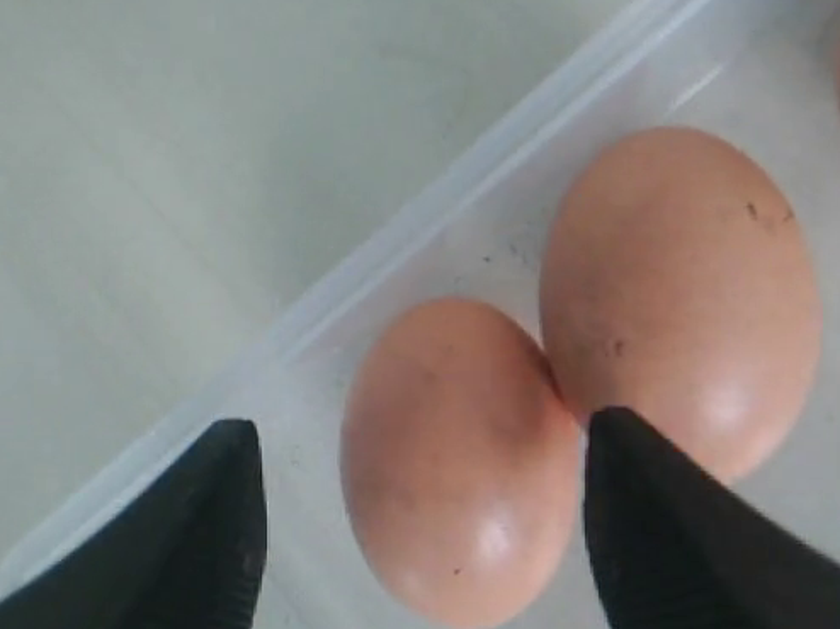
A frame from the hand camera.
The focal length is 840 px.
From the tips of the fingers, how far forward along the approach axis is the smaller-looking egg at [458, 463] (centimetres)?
1.0

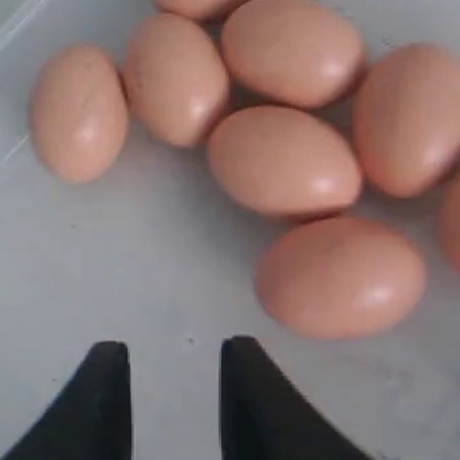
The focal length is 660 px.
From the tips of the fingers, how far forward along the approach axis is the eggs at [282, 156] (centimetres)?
12.4

